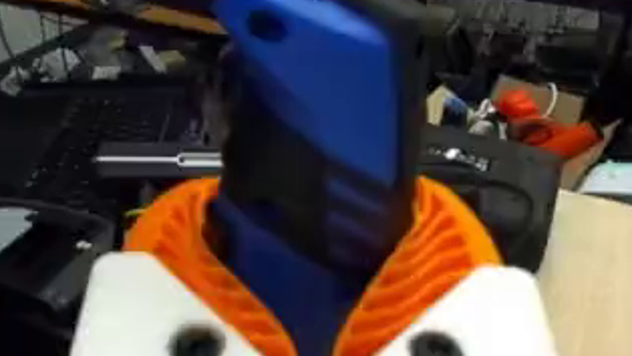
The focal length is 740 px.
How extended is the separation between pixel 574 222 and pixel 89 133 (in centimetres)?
56.6

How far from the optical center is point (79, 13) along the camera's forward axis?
1540 millimetres

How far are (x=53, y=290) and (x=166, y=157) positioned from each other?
0.131m

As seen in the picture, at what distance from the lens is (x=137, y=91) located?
3.217 feet

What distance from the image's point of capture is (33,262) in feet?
1.230

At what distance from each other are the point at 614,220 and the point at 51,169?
621mm

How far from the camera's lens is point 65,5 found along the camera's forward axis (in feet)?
5.054

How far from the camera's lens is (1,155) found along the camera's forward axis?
32.74 inches

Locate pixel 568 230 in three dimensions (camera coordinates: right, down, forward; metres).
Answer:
(0.267, 0.055, 0.794)

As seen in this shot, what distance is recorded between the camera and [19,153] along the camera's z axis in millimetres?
838

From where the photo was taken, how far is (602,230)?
2.624 ft

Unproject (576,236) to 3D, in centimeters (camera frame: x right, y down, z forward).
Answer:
(27.4, 6.1, 78.9)

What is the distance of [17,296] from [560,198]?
2.127 ft

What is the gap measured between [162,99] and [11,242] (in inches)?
23.62

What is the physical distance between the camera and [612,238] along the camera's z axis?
79.0cm

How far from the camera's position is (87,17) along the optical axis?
153.8 cm

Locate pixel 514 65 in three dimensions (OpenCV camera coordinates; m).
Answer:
(0.746, -0.427, 2.789)

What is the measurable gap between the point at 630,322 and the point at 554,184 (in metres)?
0.158
